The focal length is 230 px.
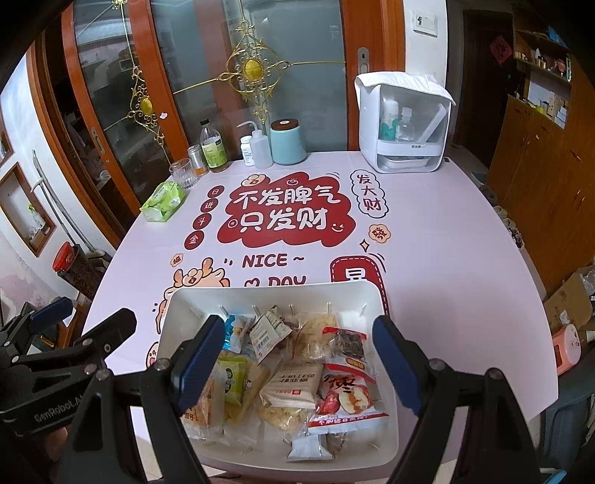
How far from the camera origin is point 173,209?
0.61 m

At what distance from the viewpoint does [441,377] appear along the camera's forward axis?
0.07m

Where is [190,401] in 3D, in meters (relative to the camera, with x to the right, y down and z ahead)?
(-0.041, 0.056, 0.066)

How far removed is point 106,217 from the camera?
100.9cm

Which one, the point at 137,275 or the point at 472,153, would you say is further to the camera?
the point at 472,153

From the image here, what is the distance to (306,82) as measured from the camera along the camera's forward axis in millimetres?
580

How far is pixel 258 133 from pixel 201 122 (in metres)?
0.20

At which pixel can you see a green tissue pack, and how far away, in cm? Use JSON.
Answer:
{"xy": [163, 201], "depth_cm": 59.8}

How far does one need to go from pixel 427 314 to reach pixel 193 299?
402mm

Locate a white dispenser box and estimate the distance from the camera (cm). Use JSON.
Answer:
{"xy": [403, 123], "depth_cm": 50.6}

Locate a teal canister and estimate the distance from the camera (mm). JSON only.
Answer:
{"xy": [287, 143], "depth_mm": 639}

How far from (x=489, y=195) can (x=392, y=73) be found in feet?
6.55

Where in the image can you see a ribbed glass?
[183,172]

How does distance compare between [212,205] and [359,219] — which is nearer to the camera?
[359,219]

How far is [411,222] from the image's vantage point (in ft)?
1.59

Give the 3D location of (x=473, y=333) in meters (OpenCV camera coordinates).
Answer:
(0.318, 0.140, 0.303)

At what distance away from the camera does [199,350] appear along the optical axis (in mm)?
86

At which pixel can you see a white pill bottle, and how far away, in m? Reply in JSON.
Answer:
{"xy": [247, 149], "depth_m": 0.676}

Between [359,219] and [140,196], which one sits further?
[140,196]

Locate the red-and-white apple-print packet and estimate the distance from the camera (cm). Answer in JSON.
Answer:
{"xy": [347, 398], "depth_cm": 21.7}

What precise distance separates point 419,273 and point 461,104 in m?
3.39

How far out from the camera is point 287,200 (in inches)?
22.75

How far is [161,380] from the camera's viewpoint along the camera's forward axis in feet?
0.21
